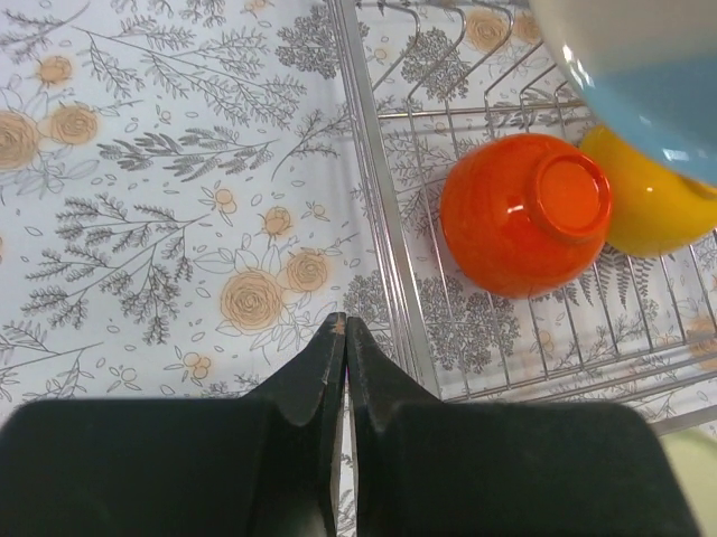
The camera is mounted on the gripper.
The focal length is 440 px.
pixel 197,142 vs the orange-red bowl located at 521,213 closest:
The orange-red bowl located at 521,213
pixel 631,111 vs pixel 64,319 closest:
Pixel 631,111
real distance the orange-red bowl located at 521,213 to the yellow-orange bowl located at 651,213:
4 inches
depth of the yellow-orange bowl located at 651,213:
11 inches
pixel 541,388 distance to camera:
13 inches
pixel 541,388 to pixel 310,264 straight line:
7 inches
